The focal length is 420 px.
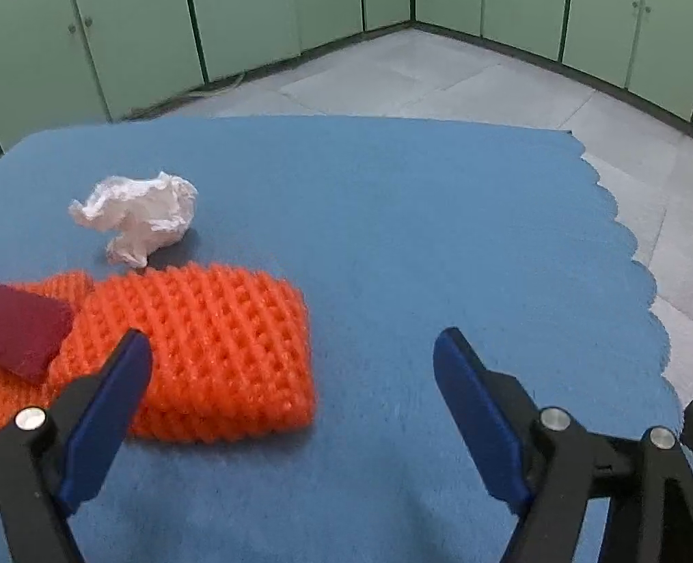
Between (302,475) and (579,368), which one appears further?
(579,368)

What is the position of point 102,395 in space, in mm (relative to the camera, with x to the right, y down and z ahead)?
(-51, 27, 77)

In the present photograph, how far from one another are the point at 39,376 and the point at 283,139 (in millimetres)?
235

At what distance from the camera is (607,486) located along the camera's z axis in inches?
2.47

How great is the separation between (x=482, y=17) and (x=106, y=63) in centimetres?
176.5

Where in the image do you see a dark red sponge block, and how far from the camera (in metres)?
(12, 330), 0.152 metres

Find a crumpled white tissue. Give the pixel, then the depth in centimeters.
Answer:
(140, 216), 18.8 centimeters

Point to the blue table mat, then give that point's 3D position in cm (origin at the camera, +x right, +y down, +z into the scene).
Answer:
(395, 244), at (2.6, -2.0, 22.5)

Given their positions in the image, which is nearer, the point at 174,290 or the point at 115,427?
the point at 115,427

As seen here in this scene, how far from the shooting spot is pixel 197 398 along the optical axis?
132 mm

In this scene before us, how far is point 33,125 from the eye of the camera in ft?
3.48

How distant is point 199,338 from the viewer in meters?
0.14

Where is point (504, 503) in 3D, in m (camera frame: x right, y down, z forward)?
(0.061, 0.085, 0.135)

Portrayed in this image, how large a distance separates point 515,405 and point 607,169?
138.0cm

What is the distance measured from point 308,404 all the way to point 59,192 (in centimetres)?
26.9

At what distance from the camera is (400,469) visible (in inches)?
5.81

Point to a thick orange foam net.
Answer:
[217, 354]

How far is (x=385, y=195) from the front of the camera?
25.1 cm

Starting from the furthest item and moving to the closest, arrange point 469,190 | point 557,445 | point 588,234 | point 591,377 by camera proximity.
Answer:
point 469,190, point 588,234, point 591,377, point 557,445

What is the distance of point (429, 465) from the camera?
0.15 metres

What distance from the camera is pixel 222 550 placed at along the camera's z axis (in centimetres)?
12.5
